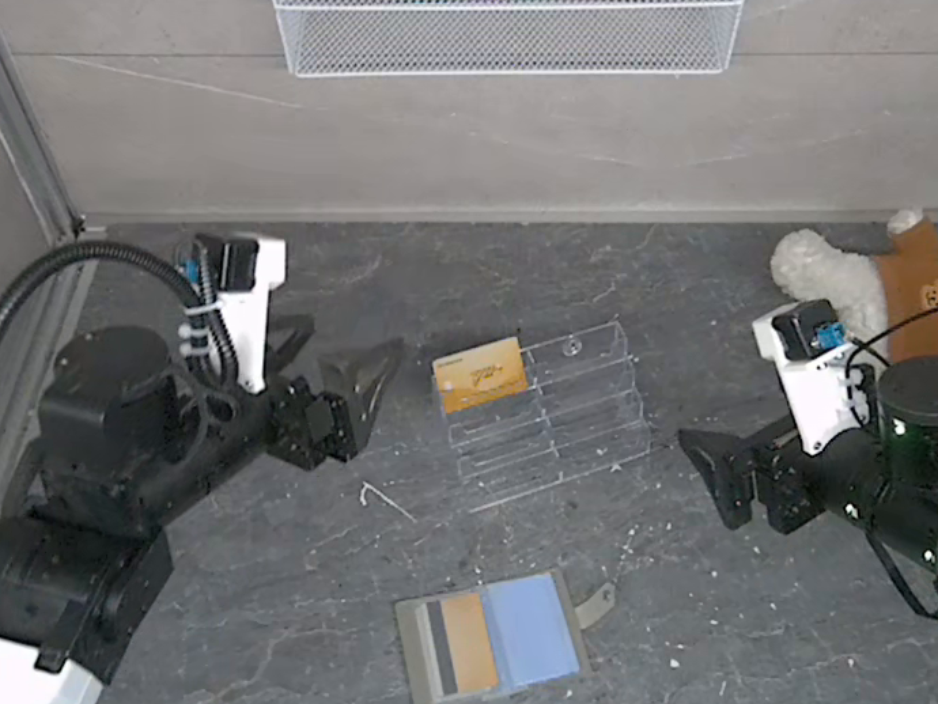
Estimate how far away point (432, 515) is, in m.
0.98
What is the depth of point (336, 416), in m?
0.60
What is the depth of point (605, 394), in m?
1.02
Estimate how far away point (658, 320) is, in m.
1.12
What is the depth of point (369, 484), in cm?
99.7
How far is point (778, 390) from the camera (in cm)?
63.0
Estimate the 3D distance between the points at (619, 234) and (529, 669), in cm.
55.7
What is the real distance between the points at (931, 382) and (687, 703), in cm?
44.6
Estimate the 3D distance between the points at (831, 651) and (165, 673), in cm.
59.5
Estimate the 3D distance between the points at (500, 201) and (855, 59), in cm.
45.0
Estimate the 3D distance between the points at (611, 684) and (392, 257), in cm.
56.0
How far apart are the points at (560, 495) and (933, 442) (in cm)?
51.0
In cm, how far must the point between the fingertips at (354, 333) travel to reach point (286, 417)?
10.7
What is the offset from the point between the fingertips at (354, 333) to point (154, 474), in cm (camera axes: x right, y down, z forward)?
-8.9, 7.3, -14.3
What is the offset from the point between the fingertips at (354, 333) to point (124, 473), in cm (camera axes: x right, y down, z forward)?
-9.3, 6.7, -17.6
